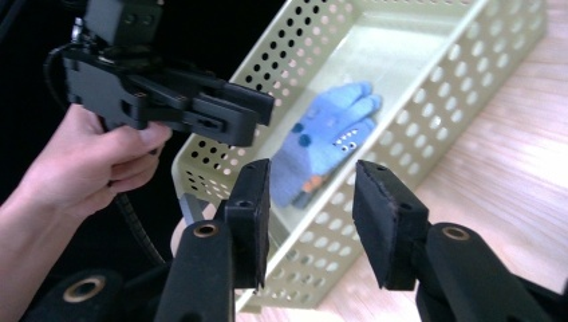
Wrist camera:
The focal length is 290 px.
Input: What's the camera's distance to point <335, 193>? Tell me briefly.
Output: 0.166 metres from the camera.
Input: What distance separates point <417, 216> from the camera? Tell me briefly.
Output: 0.070 metres.
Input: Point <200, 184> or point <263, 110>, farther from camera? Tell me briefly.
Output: Probably point <200, 184>.
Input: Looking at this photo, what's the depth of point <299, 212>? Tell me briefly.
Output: Somewhere near 0.277 metres.
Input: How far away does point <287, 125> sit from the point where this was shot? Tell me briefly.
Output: Roughly 0.349 metres from the viewpoint.
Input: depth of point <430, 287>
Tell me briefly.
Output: Looks like 0.067 metres.
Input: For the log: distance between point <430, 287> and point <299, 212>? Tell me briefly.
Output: 0.212 metres or so.
